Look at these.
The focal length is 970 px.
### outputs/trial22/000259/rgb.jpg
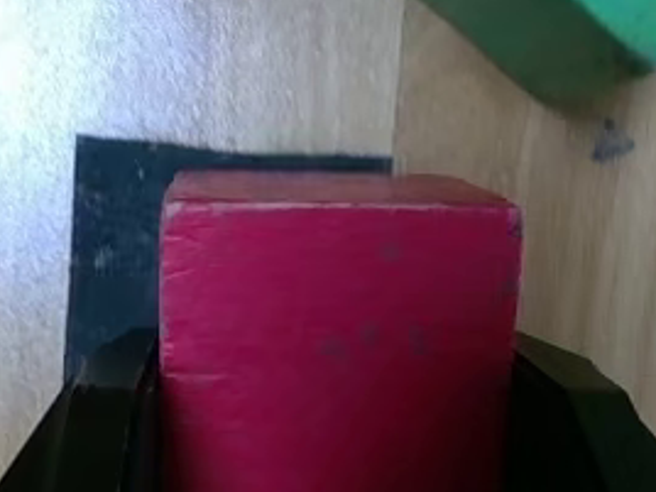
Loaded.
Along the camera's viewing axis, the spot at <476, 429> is 11.4 centimetres out.
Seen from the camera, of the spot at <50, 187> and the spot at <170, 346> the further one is the spot at <50, 187>.
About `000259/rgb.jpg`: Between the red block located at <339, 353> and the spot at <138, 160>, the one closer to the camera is the red block located at <339, 353>.
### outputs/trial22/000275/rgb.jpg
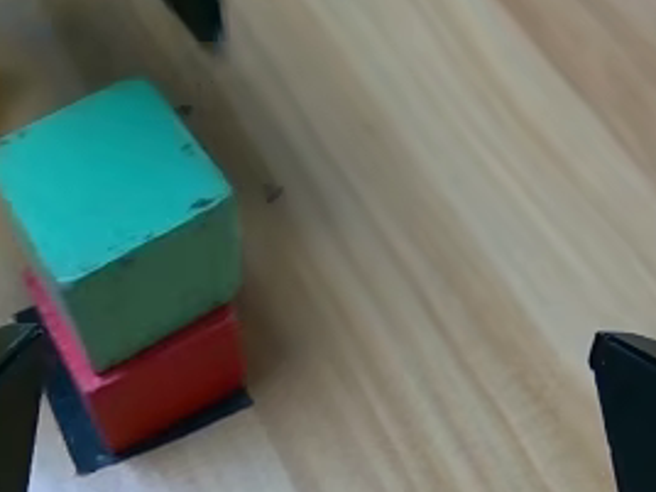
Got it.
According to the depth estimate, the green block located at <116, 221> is 19.4 centimetres from the camera.
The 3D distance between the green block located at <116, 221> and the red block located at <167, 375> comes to 5.0 centimetres.
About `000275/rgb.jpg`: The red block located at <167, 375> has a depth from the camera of 22.9 centimetres.
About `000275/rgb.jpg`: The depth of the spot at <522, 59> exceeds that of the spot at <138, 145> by 12.4 centimetres.
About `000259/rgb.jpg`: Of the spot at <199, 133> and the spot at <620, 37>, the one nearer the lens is the spot at <620, 37>.
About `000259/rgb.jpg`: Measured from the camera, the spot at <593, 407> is 10.4 centimetres away.
